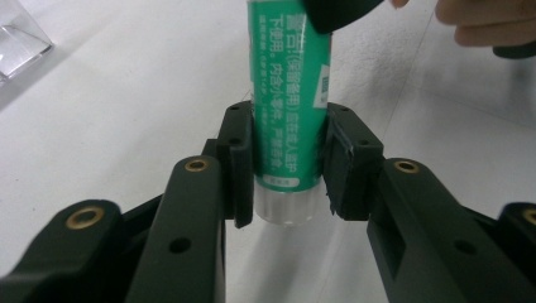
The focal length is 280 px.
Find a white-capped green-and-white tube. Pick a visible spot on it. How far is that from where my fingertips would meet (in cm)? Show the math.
Where the fingertips would meet: pixel (280, 139), depth ≈ 10.8 cm
White-capped green-and-white tube: pixel (288, 56), depth ≈ 8.1 cm
Ahead = object depth - fingertip depth = 8.1 - 10.8 = -2.7 cm
Right of the fingertips ≈ 0.1 cm
Down from the fingertips ≈ -2.4 cm
Total distance = √(ahead² + right² + down²) = √((-2.7)² + 0.1² + (-2.4)²) = 3.6 cm
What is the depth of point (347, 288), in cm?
12.8
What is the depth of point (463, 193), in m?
0.15
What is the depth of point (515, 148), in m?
0.17
